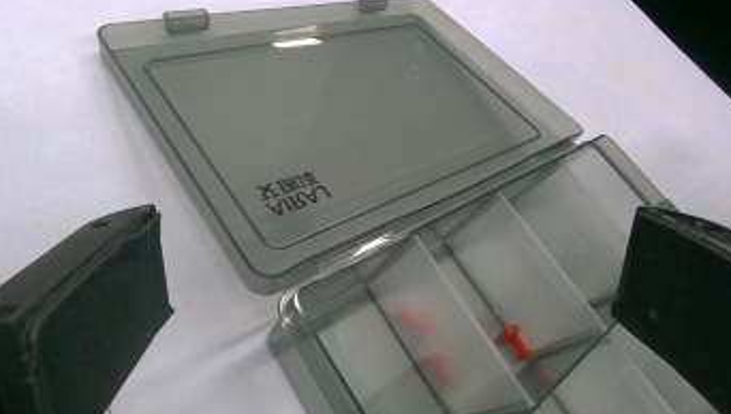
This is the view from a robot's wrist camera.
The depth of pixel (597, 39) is 40.5 centimetres.
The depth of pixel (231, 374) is 14.7 centimetres.
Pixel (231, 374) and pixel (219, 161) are 8.2 centimetres apart.
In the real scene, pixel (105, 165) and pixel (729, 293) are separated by 17.9 centimetres, point to point.
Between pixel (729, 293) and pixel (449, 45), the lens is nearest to pixel (729, 293).
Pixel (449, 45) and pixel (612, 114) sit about 13.8 centimetres from each other.
